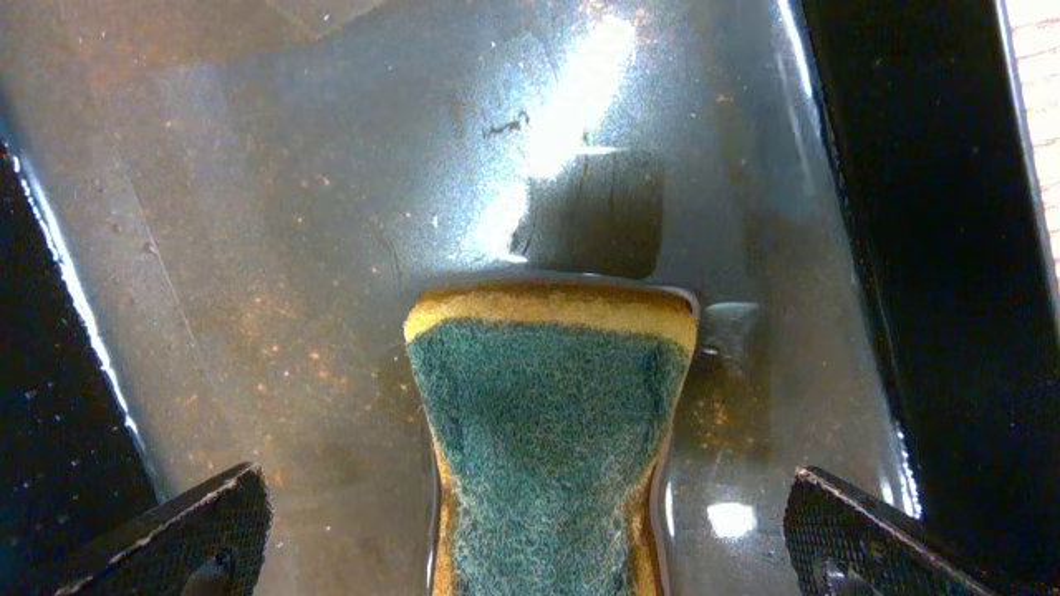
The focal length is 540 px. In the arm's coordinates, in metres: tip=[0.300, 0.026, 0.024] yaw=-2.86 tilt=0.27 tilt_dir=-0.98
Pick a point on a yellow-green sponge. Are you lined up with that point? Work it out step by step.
Yellow-green sponge: pixel (555, 414)
Spot straight below the gripper: (528, 468)
Gap right in the picture ~ 0.005 m
Gap up in the picture ~ 0.011 m
Picture right, in the arm's axes = (cos(yaw), sin(yaw)) = (cos(-2.86), sin(-2.86)) = (-0.961, -0.278)
Picture up, in the arm's axes = (-sin(yaw), cos(yaw)) = (0.278, -0.961)
Move = gap right * picture right + gap up * picture up = 0.005 * (-0.961, -0.278) + 0.011 * (0.278, -0.961) = (-0.002, -0.012) m
New position = tip + move = (0.300, 0.026) + (-0.002, -0.012) = (0.298, 0.014) m
Distance to move = sqrt((-0.002)**2 + (-0.012)**2) = 0.012 m
Lined up (within 0.02 m)? 0.012 < 0.02, so yes
